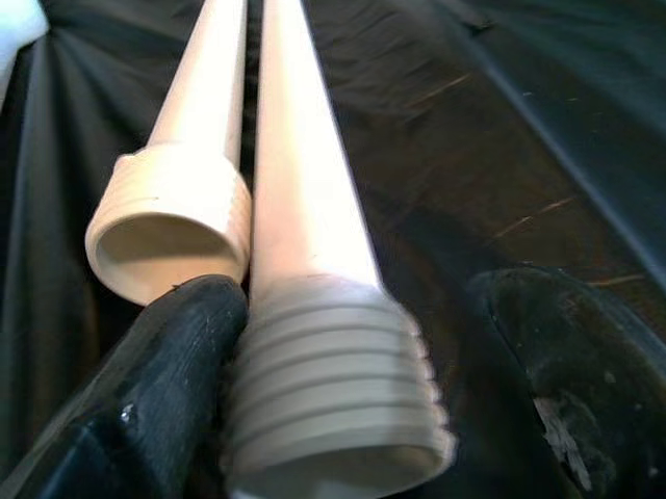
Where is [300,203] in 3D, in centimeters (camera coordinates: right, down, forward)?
(-0.9, -1.1, 11.1)

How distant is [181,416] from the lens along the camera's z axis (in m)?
0.067

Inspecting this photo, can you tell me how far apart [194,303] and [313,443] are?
1.31 inches

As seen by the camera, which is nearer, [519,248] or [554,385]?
[554,385]

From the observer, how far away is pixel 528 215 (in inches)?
5.15

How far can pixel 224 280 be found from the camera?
97mm

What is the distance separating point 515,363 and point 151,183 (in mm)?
98

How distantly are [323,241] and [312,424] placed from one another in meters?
0.046

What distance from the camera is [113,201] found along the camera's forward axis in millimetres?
107

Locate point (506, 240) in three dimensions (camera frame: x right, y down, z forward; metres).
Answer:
(0.052, -0.002, 0.127)

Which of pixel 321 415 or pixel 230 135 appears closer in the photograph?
pixel 321 415

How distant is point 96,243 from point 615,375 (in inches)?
4.55

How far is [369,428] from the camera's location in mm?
67

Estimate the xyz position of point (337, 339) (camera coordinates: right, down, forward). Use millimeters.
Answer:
(1, 17, 77)

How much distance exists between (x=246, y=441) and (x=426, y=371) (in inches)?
1.40

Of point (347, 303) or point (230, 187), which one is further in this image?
point (230, 187)

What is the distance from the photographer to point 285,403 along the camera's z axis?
69 mm

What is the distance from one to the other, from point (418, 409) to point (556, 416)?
0.94 inches

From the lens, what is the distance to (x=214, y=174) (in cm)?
12.0

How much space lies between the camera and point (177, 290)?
85 mm

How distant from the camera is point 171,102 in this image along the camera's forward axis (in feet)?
0.498
